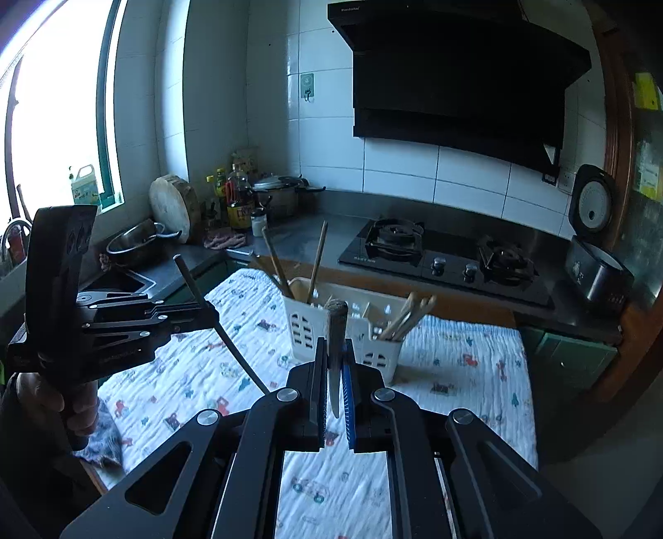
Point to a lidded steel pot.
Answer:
(277,194)

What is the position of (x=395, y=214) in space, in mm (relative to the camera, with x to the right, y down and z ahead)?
(296, -306, 1107)

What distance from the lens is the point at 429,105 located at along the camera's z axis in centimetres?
74.6

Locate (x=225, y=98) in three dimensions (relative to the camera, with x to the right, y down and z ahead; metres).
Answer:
(-0.520, -0.911, 0.944)

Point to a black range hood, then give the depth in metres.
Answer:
(456, 83), 0.647 metres

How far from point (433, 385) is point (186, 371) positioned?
0.456 meters

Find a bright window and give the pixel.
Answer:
[54, 124]

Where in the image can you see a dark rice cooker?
(597,257)

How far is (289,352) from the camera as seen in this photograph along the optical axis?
1.548 feet

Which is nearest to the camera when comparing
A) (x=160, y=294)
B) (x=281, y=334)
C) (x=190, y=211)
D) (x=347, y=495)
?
(x=347, y=495)

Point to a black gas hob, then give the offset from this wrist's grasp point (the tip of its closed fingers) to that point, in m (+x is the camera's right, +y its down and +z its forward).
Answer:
[448,253], offset (0.437, -0.146, 0.747)

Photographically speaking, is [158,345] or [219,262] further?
[219,262]

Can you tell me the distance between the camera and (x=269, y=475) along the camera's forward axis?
4.3 centimetres

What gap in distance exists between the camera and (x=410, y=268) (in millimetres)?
774

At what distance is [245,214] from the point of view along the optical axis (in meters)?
0.994

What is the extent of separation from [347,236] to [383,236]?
0.505 ft

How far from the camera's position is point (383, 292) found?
2.164 feet

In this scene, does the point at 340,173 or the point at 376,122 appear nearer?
the point at 376,122

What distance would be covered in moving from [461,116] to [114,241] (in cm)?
145.5

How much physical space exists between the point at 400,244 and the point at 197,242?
0.811m

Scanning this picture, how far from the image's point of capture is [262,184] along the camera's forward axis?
3.473ft

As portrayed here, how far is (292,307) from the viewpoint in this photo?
38.5 cm
